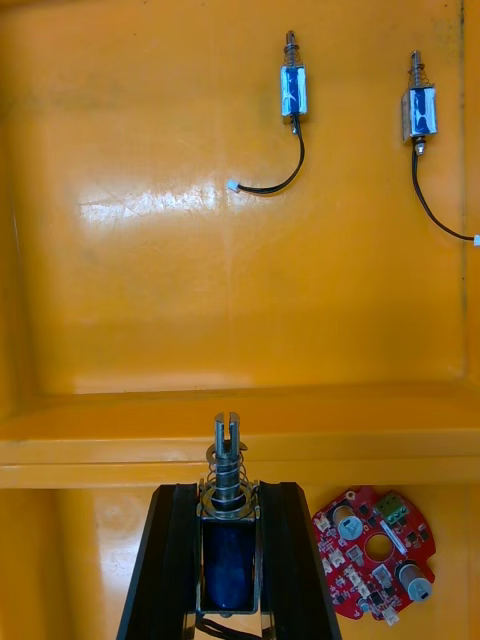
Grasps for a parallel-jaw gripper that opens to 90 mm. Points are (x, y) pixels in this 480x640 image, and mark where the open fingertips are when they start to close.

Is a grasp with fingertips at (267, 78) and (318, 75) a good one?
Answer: Yes

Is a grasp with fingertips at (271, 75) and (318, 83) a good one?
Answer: Yes

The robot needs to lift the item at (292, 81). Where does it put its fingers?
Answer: [[263, 89], [322, 85]]

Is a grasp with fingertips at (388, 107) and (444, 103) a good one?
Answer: Yes

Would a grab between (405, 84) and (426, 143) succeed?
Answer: No

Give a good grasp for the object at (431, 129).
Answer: [[384, 107], [448, 103]]

